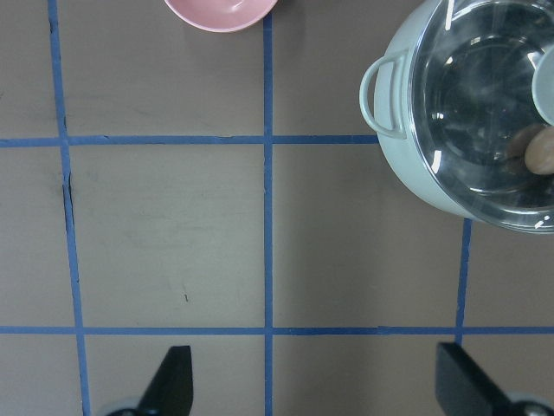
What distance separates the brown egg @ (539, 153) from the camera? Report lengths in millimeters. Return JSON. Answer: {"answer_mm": 397}
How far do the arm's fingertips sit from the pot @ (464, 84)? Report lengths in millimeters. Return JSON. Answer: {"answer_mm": 361}
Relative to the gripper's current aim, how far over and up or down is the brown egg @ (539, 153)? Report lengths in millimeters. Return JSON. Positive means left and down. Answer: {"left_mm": -246, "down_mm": -87}
